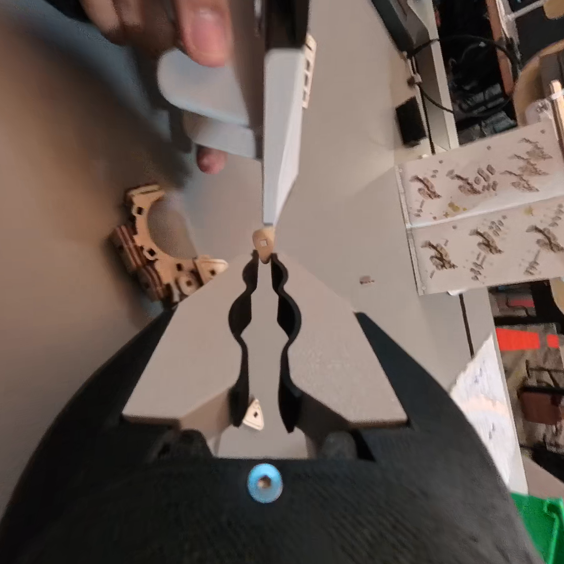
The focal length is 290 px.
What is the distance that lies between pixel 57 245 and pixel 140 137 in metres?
0.078

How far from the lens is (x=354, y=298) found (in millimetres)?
292

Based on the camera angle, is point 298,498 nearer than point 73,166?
Yes

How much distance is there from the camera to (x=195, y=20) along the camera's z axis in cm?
10.7

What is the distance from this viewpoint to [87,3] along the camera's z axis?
0.127m

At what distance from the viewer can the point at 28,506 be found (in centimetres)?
4.8

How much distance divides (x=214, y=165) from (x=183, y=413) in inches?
5.86

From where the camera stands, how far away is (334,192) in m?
0.294

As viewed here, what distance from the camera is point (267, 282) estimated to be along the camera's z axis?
8.52 inches

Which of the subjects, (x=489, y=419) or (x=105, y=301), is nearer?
(x=105, y=301)

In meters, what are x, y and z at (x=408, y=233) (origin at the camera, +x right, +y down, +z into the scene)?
(0.164, -0.065, 0.394)

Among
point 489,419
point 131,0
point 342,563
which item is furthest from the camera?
point 489,419

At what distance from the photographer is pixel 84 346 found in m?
0.133

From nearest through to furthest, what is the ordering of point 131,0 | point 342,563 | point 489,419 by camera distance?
point 342,563 → point 131,0 → point 489,419

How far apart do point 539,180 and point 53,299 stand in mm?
466

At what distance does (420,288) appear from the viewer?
0.390 meters

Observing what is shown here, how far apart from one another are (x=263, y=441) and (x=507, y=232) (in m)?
0.361

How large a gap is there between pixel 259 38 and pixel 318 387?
13.1cm

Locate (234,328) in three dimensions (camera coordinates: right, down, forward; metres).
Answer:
(-0.016, 0.015, 0.093)

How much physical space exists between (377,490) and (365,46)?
19.17 inches

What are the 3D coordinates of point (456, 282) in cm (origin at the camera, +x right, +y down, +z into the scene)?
(21.5, 0.0, 37.6)

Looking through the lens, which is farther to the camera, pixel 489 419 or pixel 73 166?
pixel 489 419

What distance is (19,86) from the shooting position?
0.128 meters
